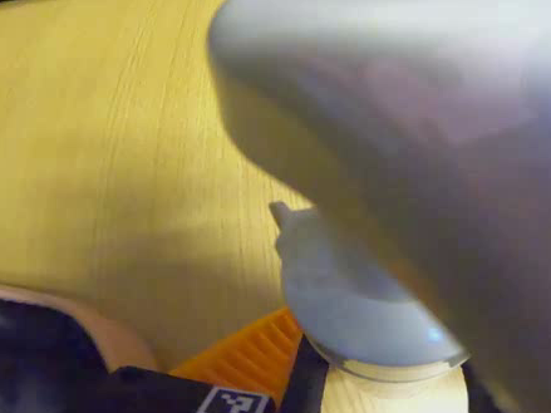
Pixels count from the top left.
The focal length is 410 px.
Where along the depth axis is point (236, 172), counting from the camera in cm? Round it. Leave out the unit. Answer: 28
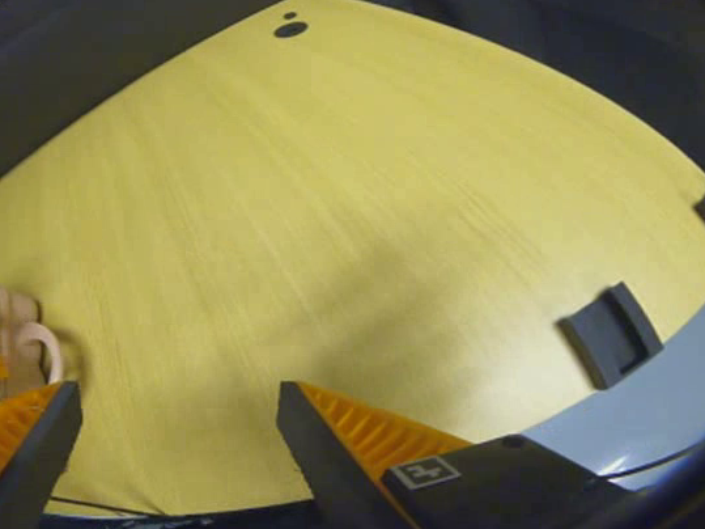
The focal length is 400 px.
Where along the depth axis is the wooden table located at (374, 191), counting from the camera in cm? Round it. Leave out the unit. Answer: 37
